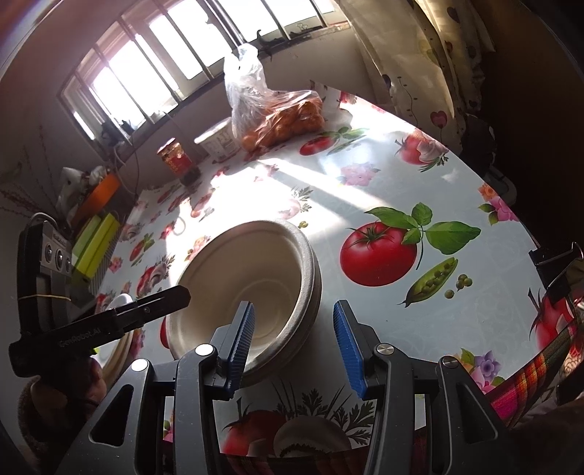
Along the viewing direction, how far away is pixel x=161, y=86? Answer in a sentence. In camera coordinates, pixel x=161, y=86 has a depth of 54.3 cm.
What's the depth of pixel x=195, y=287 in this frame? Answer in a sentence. The distance from the camera to pixel x=195, y=287 comes out to 19.0 cm.
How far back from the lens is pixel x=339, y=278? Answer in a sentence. Along the camera's viewing axis, pixel x=339, y=278 is 18.7 cm out.
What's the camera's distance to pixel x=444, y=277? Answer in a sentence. The depth of pixel x=444, y=277 is 14.1 cm.
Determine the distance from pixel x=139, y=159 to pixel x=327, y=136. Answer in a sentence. From pixel x=139, y=159 to pixel x=327, y=136 it is 75.0 cm.
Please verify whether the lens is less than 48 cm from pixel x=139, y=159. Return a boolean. false
